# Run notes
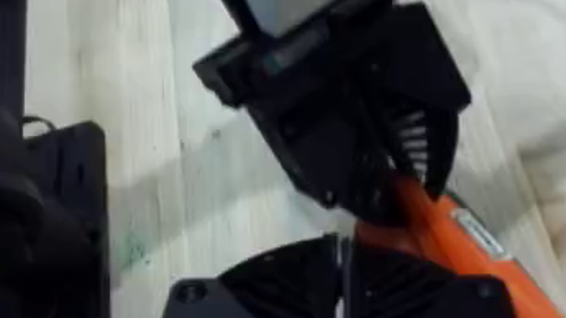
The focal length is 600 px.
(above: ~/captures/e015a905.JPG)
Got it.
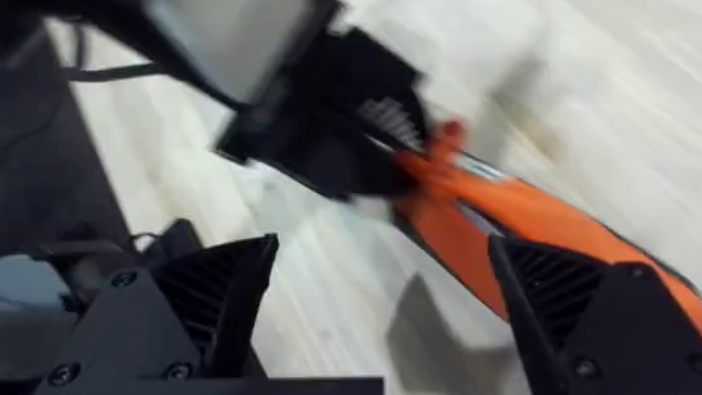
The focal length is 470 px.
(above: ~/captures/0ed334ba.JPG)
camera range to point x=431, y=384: 342 mm.
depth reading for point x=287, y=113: 228 mm.
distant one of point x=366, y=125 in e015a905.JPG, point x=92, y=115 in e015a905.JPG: Point x=92, y=115 in e015a905.JPG.
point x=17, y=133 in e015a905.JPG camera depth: 355 mm.
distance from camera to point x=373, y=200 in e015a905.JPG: 279 mm.
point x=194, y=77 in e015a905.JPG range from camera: 478 mm.
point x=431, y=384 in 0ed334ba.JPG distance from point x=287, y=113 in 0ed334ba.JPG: 230 mm.
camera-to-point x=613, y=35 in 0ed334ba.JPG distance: 337 mm.
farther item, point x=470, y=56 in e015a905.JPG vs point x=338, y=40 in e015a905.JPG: Point x=470, y=56 in e015a905.JPG.
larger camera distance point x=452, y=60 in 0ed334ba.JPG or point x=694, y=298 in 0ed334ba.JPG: Point x=452, y=60 in 0ed334ba.JPG.
